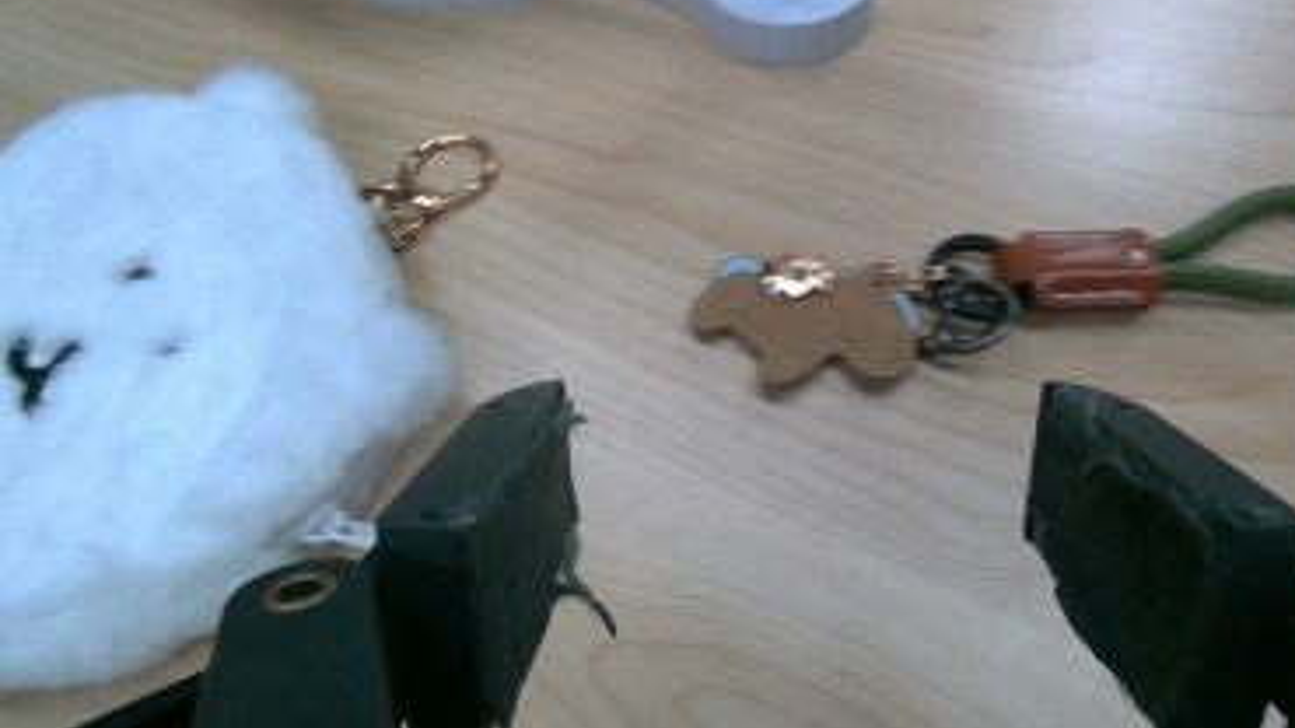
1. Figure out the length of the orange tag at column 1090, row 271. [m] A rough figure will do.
about 0.04 metres
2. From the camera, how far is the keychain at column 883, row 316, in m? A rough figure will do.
about 0.20 metres
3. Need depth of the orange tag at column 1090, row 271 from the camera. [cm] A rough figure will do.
about 19 centimetres
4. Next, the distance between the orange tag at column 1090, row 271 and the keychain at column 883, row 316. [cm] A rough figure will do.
about 5 centimetres
